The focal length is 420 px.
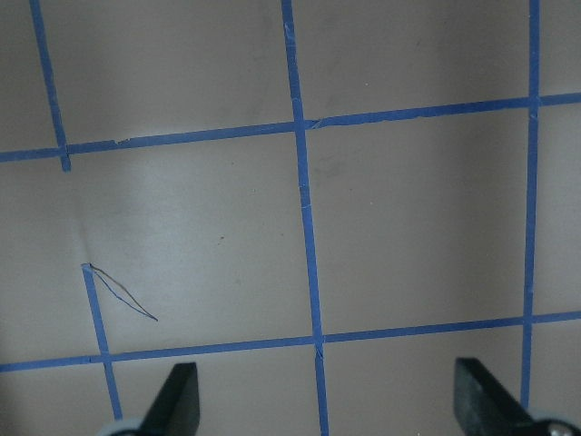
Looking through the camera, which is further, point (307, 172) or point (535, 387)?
point (535, 387)

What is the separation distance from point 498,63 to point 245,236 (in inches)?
12.35

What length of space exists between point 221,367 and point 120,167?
0.829 ft

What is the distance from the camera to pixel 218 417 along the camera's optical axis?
504 millimetres

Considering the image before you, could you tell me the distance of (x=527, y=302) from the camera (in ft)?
1.552

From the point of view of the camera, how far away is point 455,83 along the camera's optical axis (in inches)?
16.62

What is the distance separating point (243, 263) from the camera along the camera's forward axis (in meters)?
0.462

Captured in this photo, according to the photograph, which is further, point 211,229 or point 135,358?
point 135,358

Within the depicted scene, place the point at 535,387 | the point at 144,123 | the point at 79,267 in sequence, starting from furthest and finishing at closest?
the point at 535,387
the point at 79,267
the point at 144,123

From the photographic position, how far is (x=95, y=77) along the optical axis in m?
0.420

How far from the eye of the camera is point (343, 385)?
49.5cm

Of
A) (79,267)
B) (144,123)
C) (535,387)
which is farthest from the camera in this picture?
(535,387)

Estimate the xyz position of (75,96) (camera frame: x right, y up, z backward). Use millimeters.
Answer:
(-223, 120, -424)

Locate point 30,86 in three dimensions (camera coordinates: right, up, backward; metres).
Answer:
(-0.269, 0.130, -0.422)

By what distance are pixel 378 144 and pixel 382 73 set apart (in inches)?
2.79

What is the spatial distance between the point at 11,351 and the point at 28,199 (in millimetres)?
186

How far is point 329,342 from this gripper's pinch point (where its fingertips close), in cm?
33.7

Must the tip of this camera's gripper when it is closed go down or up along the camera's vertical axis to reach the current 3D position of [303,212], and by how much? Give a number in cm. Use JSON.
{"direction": "up", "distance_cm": 6.3}

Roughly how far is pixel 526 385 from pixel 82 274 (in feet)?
1.740

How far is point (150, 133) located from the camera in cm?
43.2

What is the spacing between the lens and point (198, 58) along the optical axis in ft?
1.367

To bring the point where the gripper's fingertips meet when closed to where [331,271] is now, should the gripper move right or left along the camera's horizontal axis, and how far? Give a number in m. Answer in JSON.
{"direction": "right", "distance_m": 0.029}

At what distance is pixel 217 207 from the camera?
449 millimetres

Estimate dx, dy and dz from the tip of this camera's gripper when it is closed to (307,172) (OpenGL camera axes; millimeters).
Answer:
(1, 105, -282)

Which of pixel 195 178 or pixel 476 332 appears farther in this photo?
pixel 476 332

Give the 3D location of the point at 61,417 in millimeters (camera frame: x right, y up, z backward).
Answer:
(-283, -244, -503)

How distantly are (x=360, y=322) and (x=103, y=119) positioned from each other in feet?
1.154
